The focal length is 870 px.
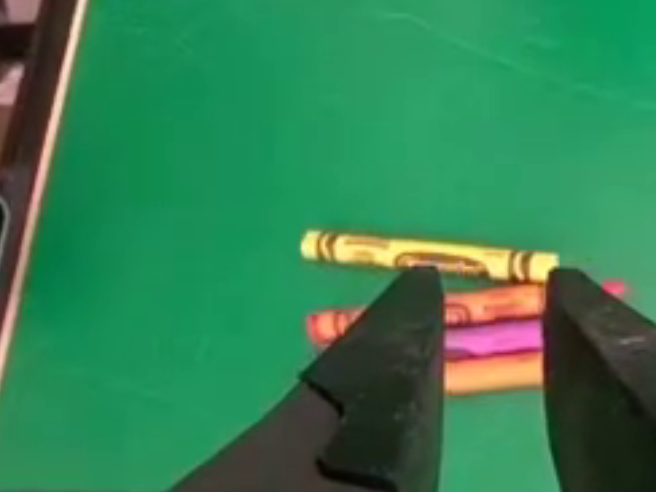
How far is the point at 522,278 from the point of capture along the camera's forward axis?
0.784 feet

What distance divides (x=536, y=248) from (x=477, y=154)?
0.04m

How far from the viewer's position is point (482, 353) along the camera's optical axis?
0.24 meters

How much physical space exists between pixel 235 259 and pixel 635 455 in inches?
8.77

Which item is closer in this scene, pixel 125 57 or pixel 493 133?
pixel 493 133

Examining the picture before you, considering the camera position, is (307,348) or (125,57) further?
(125,57)

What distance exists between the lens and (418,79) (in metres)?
0.28

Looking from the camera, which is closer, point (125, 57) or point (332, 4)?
point (332, 4)

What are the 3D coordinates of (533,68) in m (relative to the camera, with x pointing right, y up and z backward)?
(0.064, 0.055, -0.263)

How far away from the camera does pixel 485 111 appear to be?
0.873 feet

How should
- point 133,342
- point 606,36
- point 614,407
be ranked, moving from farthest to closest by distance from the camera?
point 133,342 → point 606,36 → point 614,407

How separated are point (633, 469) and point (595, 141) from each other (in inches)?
7.33

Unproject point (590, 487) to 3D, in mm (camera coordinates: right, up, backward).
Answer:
(26, -24, -87)

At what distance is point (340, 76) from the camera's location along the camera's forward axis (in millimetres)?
294

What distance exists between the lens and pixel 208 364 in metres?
0.28

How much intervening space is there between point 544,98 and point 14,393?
20.2 centimetres

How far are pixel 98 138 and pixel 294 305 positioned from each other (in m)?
0.11

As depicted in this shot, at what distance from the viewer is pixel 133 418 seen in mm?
288

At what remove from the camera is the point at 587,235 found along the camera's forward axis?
0.788ft

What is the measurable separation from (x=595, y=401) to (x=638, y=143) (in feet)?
0.58

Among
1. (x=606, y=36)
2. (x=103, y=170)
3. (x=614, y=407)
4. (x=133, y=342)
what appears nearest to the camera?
(x=614, y=407)

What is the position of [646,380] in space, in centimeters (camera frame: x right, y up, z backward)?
(2.8, -1.2, -7.5)

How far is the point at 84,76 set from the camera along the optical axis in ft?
1.14
